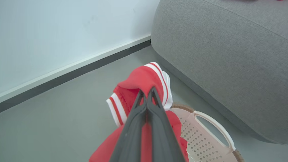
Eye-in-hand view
The spot at column 246, row 27 or the pale wall at pixel column 48, row 28, farther from camera? the pale wall at pixel column 48, row 28
The spot at column 251, row 40 or the dark baseboard at pixel column 68, row 77, farther from camera? the dark baseboard at pixel column 68, row 77
The spot at column 273, row 43 or the spot at column 64, row 140, farther from camera? the spot at column 64, row 140
The spot at column 209, row 110 or the spot at column 269, row 31, farther from camera? the spot at column 209, row 110
